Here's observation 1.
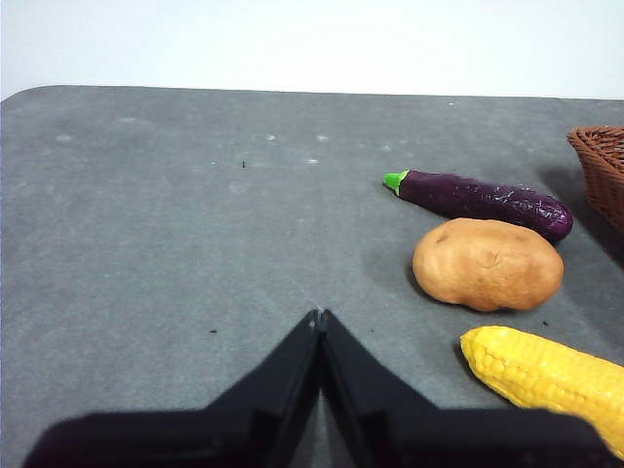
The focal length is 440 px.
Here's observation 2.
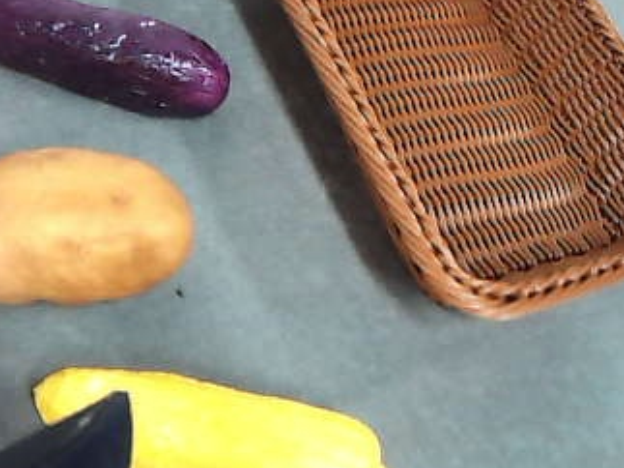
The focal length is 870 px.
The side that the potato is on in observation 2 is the left.
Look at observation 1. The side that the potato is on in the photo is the right.
